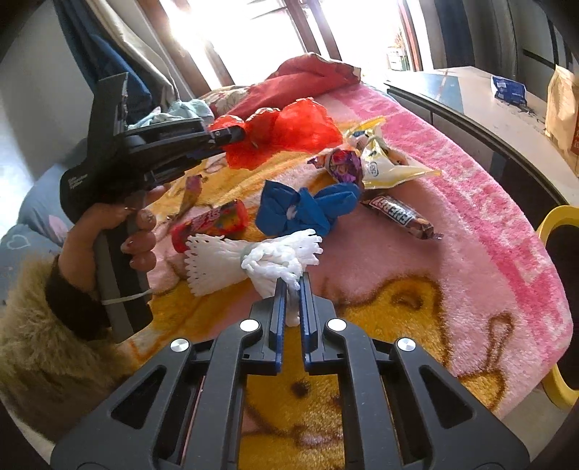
**How long would a straight line from the spot at pixel <223, 110> to the blanket at <452, 260> be (inches)? No need to be exact.**
23 inches

**Pick the nearer of the chocolate bar at <401, 217> and the spot at pixel <261, 54>.**
the chocolate bar at <401, 217>

**So which is further, the spot at pixel <227, 67> or the knotted bag at <307, 210>?**
the spot at pixel <227, 67>

